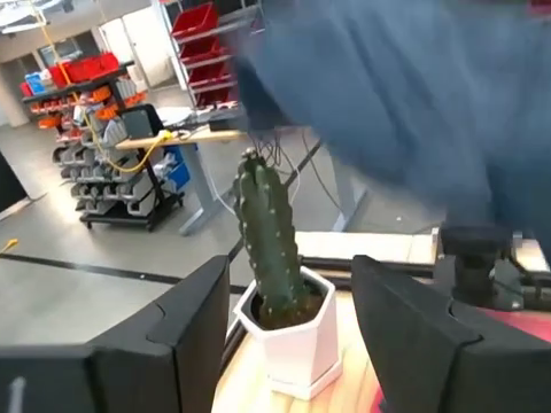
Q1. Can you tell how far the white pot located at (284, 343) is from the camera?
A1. 48.3 cm

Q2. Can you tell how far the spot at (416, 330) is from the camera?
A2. 7.3 cm

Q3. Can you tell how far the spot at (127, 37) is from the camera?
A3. 495.1 cm

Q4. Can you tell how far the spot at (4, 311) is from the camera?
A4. 259.0 cm

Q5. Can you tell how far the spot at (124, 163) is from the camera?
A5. 286.6 cm

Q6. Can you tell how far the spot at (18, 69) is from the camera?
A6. 505.5 cm

